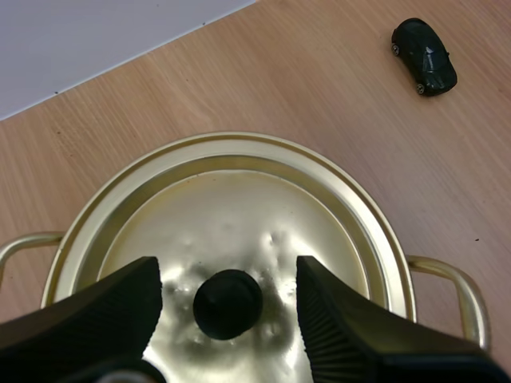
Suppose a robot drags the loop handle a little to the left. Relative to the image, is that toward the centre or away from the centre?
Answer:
toward the centre
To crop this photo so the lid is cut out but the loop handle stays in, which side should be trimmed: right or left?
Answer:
left
